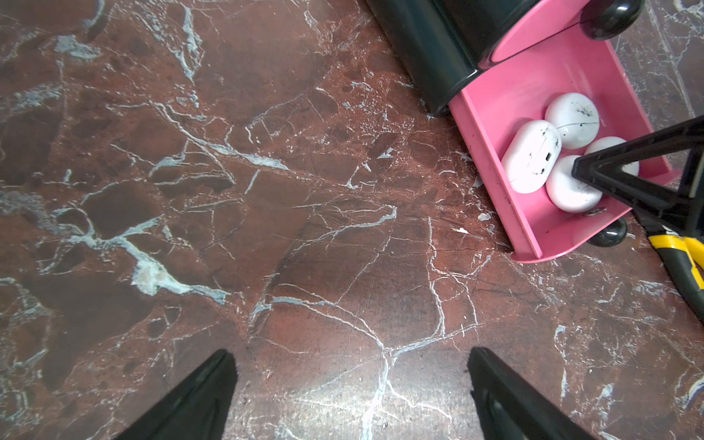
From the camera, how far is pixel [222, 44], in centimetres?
21.6 centimetres

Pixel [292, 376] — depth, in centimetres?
18.1 centimetres

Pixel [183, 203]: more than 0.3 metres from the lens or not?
no

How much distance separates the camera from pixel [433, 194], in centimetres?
22.4 centimetres

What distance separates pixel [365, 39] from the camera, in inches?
9.5 inches

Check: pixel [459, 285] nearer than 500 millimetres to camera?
yes

